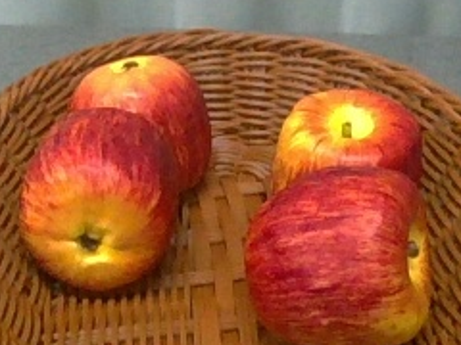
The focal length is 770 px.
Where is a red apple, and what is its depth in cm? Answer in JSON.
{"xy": [150, 85], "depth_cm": 35.6}
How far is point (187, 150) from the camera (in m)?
0.359
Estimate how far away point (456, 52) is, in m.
0.618
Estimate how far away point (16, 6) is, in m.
0.656
